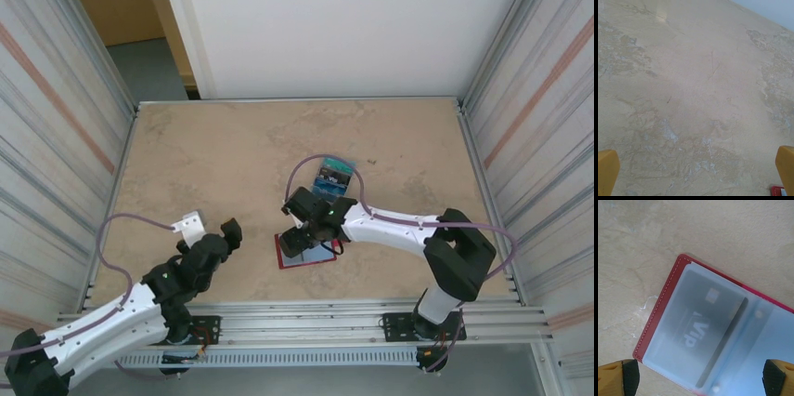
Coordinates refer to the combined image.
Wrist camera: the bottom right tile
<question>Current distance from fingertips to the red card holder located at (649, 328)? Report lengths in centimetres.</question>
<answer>8.0</answer>
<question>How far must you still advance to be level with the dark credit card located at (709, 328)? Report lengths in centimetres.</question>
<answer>4.9</answer>
